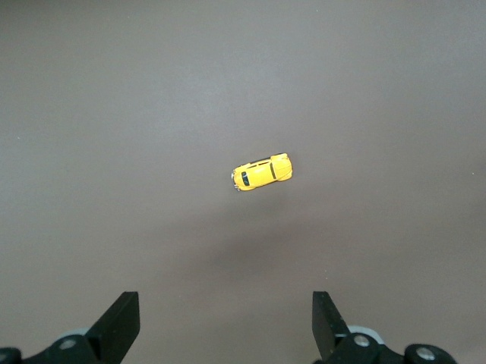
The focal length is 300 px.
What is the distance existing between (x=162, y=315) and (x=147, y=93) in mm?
424

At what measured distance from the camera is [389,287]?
1.944 feet

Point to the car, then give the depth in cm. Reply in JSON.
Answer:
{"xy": [261, 172], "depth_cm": 51.4}

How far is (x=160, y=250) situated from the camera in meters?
0.560

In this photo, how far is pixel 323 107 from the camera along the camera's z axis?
535 mm

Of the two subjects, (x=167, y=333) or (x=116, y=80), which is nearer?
(x=116, y=80)

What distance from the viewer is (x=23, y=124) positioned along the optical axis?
1.691 feet

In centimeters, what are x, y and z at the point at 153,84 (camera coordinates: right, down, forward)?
(-16.1, -17.9, 51.6)

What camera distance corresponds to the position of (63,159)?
0.527 m

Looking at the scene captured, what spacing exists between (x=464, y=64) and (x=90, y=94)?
676mm

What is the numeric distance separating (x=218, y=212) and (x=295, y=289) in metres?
0.220

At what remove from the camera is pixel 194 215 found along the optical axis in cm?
55.4

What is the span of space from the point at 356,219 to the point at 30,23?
2.208 feet

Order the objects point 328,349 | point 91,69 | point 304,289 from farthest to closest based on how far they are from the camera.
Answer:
point 304,289, point 91,69, point 328,349

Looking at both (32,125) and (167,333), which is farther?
(167,333)

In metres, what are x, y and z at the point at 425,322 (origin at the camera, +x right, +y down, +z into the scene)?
(0.374, 0.287, 0.608)

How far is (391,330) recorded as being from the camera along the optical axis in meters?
0.606

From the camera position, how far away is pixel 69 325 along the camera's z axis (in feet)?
1.880
